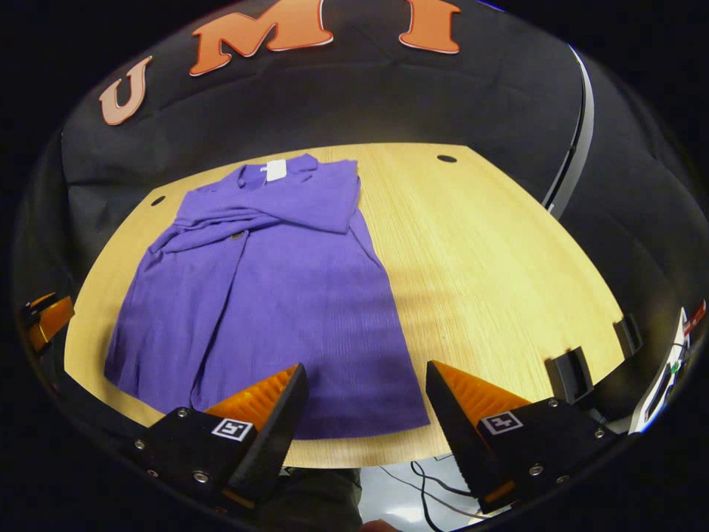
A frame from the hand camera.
From where the camera is, is the spot at (x=337, y=198) the more distant one compared to the spot at (x=169, y=340)?
=> yes
From where the camera is, is the spot at (x=515, y=159) the more distant one compared to the spot at (x=470, y=254)?
=> yes
From where the camera is, is the spot at (x=449, y=195) the more distant one compared to the spot at (x=344, y=264)?
=> yes
Distance of the spot at (x=367, y=182) from the lens?
=> 43.9 cm
